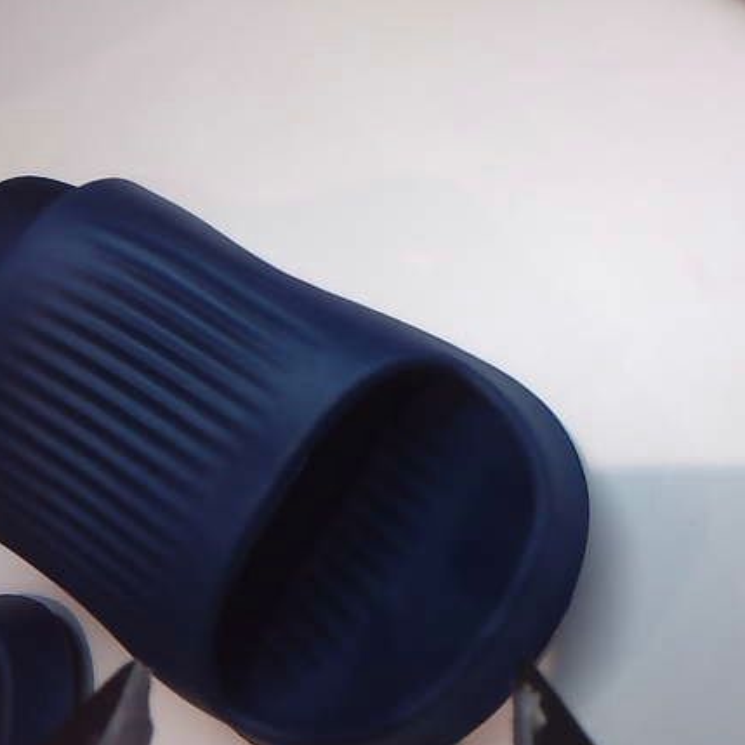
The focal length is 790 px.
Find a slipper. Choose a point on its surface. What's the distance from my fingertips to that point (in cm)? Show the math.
Where the fingertips would meet: at (333, 678), depth ≈ 9.6 cm
Slipper: at (318, 513), depth ≈ 19.3 cm
Ahead = object depth - fingertip depth = 19.3 - 9.6 = 9.7 cm
Right of the fingertips ≈ -1.3 cm
Down from the fingertips ≈ -0.2 cm
Distance = sqrt(ahead^2 + right^2 + down^2) = sqrt(9.7^2 + (-1.3)^2 + (-0.2)^2) = 9.8 cm
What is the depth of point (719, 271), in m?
0.188
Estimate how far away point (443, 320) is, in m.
0.222
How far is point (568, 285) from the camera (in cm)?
20.6
